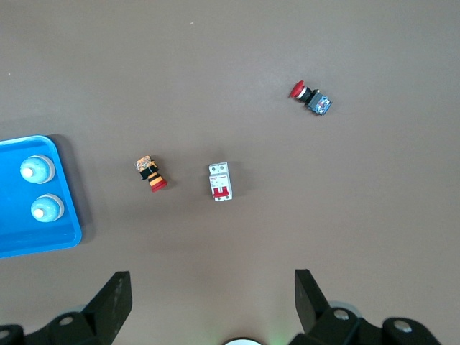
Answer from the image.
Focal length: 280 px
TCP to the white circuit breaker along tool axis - 15.6 in
